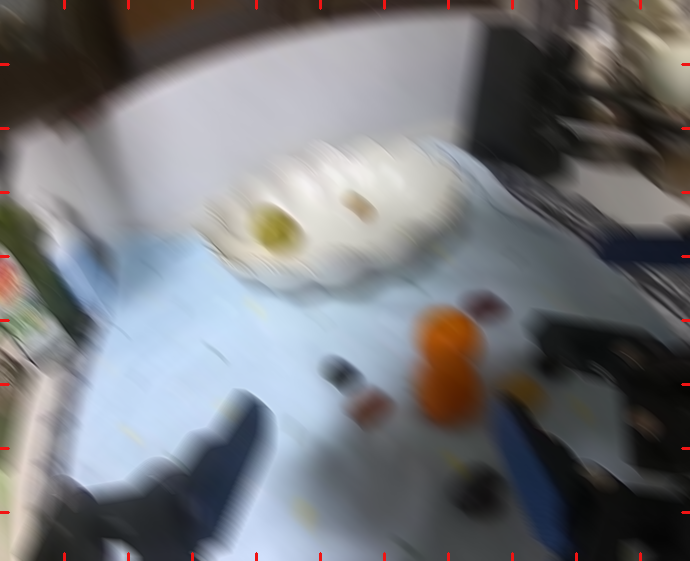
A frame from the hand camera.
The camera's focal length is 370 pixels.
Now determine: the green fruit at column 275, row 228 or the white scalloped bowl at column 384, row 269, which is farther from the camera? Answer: the green fruit
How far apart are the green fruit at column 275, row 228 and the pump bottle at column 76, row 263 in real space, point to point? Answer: 272 mm
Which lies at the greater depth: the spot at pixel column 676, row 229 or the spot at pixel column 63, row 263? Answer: the spot at pixel column 63, row 263
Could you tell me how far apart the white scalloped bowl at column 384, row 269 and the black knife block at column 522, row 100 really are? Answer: 293 mm
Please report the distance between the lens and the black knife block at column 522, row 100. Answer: 383 mm
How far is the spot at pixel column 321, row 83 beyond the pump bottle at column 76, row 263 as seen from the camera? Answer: 78 mm
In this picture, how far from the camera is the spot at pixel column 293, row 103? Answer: 466 mm
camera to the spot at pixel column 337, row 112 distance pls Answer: 495 mm
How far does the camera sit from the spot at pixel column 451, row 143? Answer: 562 mm
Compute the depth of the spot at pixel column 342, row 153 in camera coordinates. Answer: 528 mm
